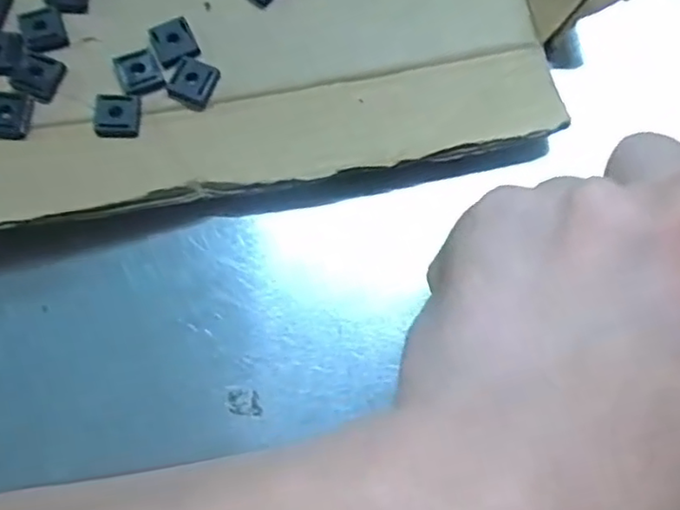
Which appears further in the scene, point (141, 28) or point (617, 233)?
point (141, 28)

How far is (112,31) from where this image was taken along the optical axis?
0.21 meters

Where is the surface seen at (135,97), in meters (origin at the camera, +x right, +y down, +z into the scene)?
(-0.065, -0.051, 0.208)

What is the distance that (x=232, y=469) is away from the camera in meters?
0.22

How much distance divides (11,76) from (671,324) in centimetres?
20.1

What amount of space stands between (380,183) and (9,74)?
0.12m

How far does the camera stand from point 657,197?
0.411 feet

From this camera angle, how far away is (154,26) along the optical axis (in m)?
0.21

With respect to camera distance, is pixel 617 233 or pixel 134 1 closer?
pixel 617 233

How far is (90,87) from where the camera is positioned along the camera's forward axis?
0.21 metres

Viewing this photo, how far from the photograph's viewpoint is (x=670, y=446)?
0.12m

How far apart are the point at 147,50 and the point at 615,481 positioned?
184 millimetres

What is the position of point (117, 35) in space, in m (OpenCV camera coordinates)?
(-0.073, -0.072, 0.212)

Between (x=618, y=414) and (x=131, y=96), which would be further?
(x=131, y=96)

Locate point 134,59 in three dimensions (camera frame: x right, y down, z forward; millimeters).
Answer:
(-66, -63, 209)

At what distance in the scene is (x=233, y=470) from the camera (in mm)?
222

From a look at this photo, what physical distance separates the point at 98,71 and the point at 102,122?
0.02 metres

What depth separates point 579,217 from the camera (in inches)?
5.05

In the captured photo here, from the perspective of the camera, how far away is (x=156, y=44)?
21.0 centimetres

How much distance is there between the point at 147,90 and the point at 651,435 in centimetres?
17.5
